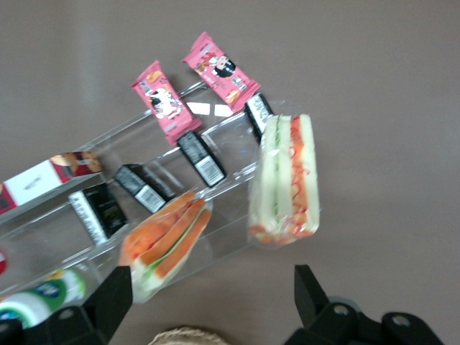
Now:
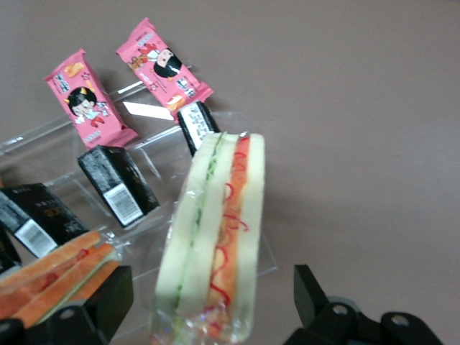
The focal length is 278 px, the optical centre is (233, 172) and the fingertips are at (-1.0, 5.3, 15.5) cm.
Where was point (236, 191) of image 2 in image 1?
[297, 151]
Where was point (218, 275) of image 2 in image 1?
[296, 197]
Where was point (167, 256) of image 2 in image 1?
[263, 189]
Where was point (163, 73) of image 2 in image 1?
[221, 74]
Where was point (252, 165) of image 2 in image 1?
[305, 135]
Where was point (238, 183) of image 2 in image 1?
[298, 146]
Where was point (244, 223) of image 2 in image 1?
[306, 170]
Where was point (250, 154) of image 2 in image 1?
[302, 128]
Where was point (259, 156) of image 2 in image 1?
[308, 128]
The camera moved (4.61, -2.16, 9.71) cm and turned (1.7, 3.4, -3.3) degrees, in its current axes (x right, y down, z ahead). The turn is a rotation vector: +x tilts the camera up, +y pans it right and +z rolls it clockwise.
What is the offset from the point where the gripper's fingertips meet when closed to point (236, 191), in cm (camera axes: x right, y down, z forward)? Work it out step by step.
Same point in image 1: (297, 151)
Lens distortion: small
With the camera's turn undone = (297, 151) rotated by (-1.7, -3.4, 3.3) degrees = (281, 163)
Shift in x = 281 - 236 = 45 px
Pixels from centre = 281 - 233 = 48 px
Depth = (focal length * move right - pixels from centre * move ahead) / shift = (278 * 4.61 - 48 * 9.71) / 45 = (1281.58 - 466.08) / 45 = 815.5 / 45 = 18.1 cm
Right of the camera = (x - centre x) * depth / focal length = (236 - 233) * 18.1 / 278 = 0.2 cm
Down from the camera = (y - centre y) * depth / focal length = (191 - 172) * 18.1 / 278 = 1.2 cm
Offset = (right, down, depth) - fingertips = (0.2, 1.2, 18.1) - (-1.0, 5.3, 15.5) = (1.2, -4.1, 2.6) cm
Between the fingers? no
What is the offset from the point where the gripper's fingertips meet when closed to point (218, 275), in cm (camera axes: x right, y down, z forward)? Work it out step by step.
Same point in image 1: (296, 197)
Lens distortion: small
With the camera's turn undone = (296, 197) rotated by (-1.7, -3.4, 3.3) degrees = (277, 208)
Shift in y = 208 - 275 = -67 px
Pixels from centre = 208 - 172 = 36 px
Depth = (focal length * move down - pixels from centre * move ahead) / shift = (278 * (-2.16) - 36 * 9.71) / (-67) = (-600.48 - 349.56) / (-67) = -950.04 / (-67) = 14.2 cm
Right of the camera = (x - centre x) * depth / focal length = (218 - 233) * 14.2 / 278 = -0.8 cm
Down from the camera = (y - centre y) * depth / focal length = (275 - 172) * 14.2 / 278 = 5.3 cm
Offset = (right, down, depth) - fingertips = (-0.8, 5.3, 14.2) - (-1.0, 5.3, 15.5) = (0.2, 0.0, -1.3) cm
Between the fingers? yes
